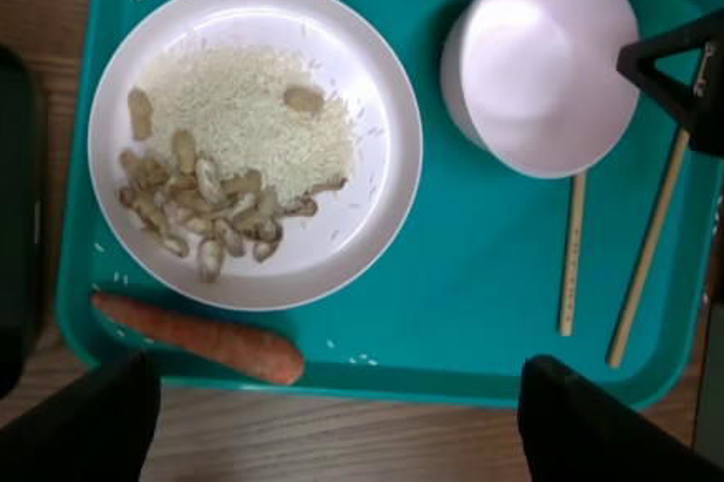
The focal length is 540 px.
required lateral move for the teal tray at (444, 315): Right.
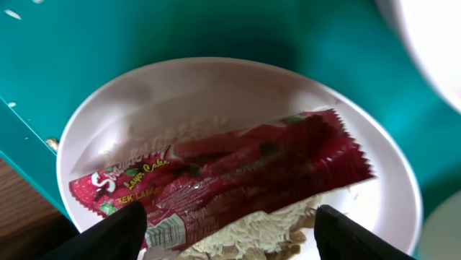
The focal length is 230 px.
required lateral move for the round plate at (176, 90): Left.
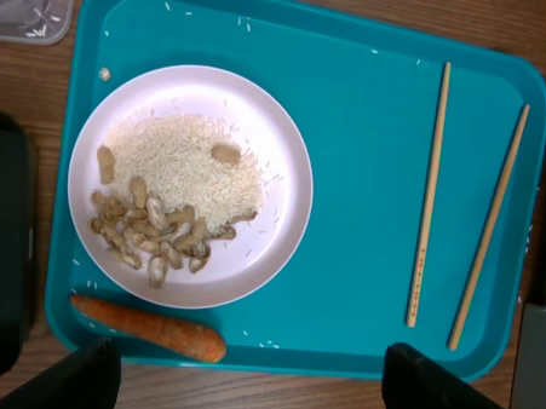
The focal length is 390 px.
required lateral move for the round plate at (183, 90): Left.
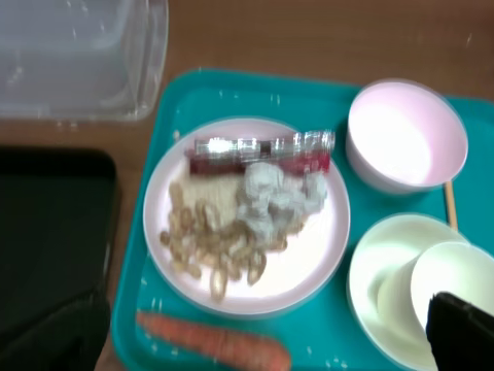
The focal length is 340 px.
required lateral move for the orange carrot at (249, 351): Left.
